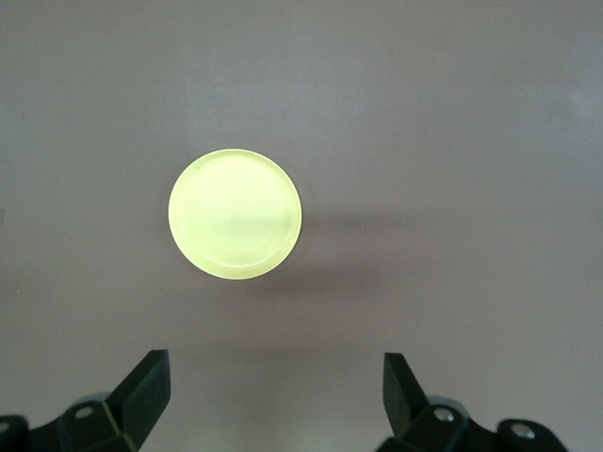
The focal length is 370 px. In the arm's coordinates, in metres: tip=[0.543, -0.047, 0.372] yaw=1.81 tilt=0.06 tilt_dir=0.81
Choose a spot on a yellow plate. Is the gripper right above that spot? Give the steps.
Yellow plate: pixel (236, 206)
Spot straight below the gripper: (285, 225)
Offset right in the picture: about -0.070 m
Offset up in the picture: about 0.028 m
Picture right, in the arm's axes = (cos(yaw), sin(yaw)) = (cos(1.81), sin(1.81)) = (-0.237, 0.972)
Picture up, in the arm's axes = (-sin(yaw), cos(yaw)) = (-0.972, -0.237)
Move = offset right * picture right + offset up * picture up = -0.070 * (-0.237, 0.972) + 0.028 * (-0.972, -0.237) = (-0.011, -0.075) m
Goal = tip + move = (0.543, -0.047) + (-0.011, -0.075) = (0.532, -0.122) m
Distance to move = sqrt((-0.011)^2 + (-0.075)^2) = 0.076 m
Lined up (within 0.02 m)? 0.076 >= 0.02, so no
